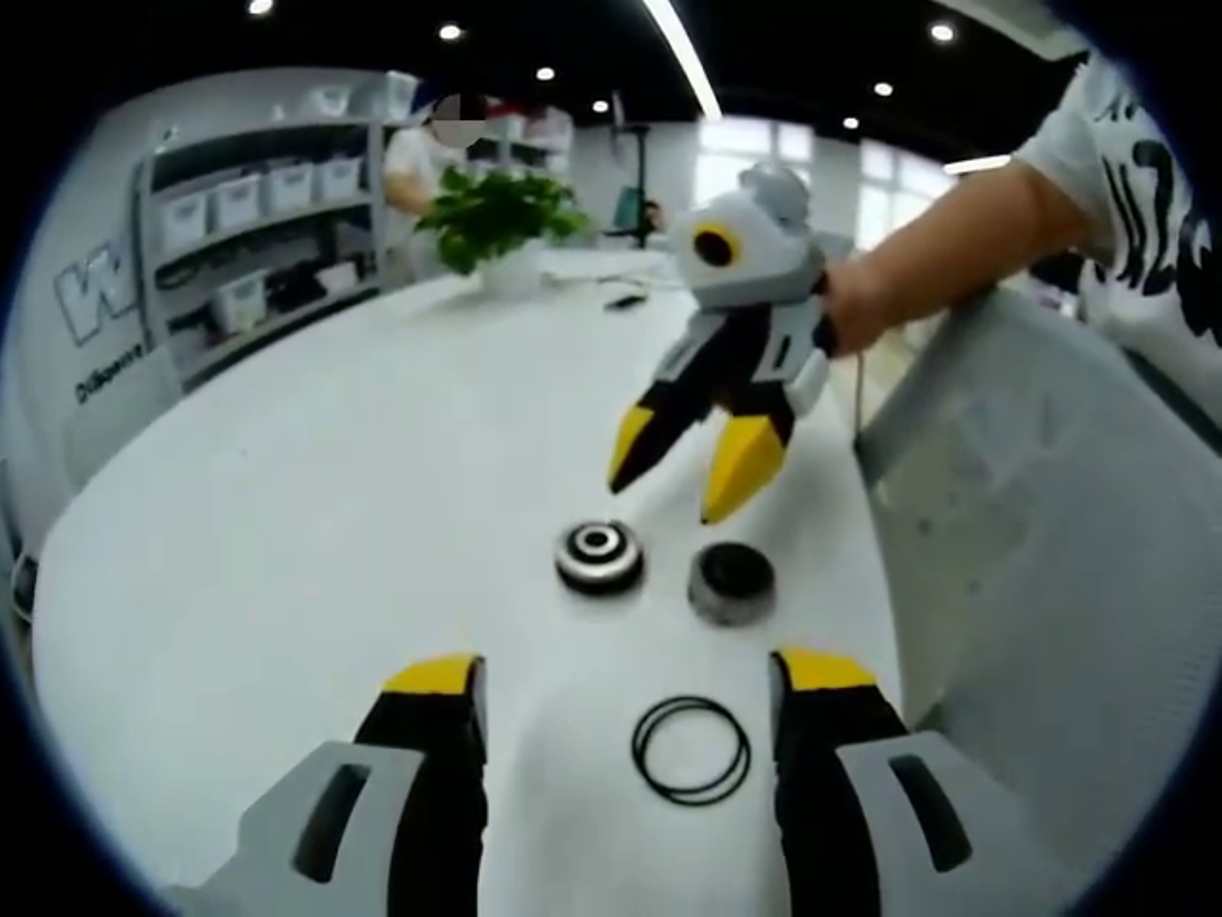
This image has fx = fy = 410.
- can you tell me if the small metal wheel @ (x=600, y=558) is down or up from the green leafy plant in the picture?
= down
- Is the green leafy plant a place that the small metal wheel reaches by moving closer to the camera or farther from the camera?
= farther
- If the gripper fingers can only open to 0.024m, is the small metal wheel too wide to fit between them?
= yes
